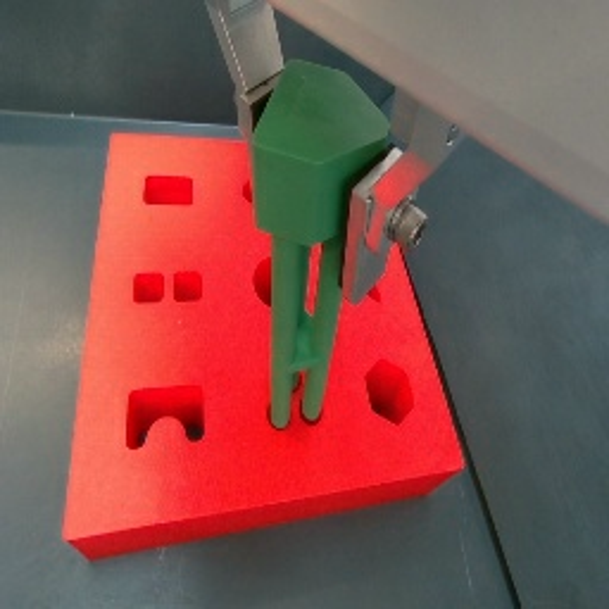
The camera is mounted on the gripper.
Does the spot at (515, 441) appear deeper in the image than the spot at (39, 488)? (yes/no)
Yes
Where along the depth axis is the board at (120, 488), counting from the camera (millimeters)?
190 mm
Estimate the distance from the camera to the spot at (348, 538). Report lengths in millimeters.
250 mm
